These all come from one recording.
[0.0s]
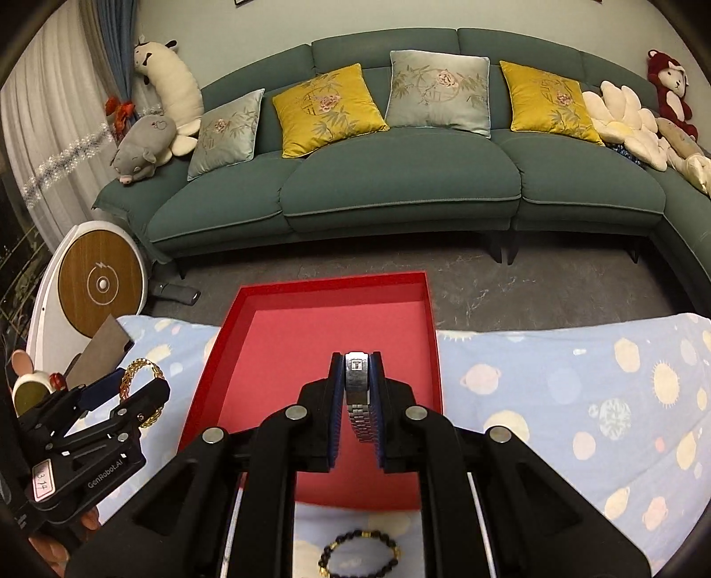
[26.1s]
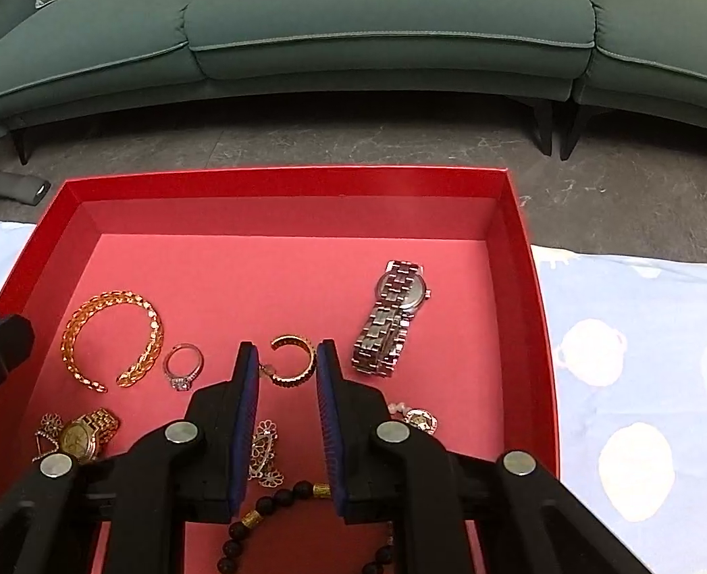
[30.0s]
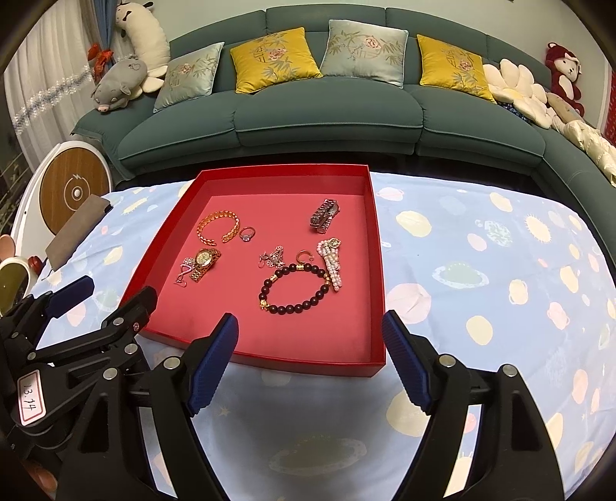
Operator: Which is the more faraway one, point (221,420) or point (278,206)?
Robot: point (278,206)
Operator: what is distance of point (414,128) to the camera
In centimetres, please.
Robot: 72.2
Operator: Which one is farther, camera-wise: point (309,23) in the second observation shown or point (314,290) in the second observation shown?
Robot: point (309,23) in the second observation shown
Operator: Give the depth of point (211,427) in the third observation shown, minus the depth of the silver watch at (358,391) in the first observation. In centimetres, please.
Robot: 4.3
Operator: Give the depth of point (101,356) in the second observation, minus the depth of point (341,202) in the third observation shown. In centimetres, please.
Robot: -13.1
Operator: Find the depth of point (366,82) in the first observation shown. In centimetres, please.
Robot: 94.5
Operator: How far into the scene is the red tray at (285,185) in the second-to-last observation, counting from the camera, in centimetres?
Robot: 19.2
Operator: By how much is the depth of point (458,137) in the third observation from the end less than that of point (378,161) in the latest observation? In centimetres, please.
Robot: 25.0
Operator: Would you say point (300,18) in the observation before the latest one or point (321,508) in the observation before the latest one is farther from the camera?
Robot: point (300,18) in the observation before the latest one
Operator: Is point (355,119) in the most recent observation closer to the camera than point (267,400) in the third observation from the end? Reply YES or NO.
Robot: NO
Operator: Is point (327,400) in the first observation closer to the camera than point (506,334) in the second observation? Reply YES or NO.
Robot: YES
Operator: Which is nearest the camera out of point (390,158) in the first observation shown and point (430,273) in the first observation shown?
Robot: point (390,158) in the first observation shown
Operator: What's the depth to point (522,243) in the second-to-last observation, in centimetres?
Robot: 15.7
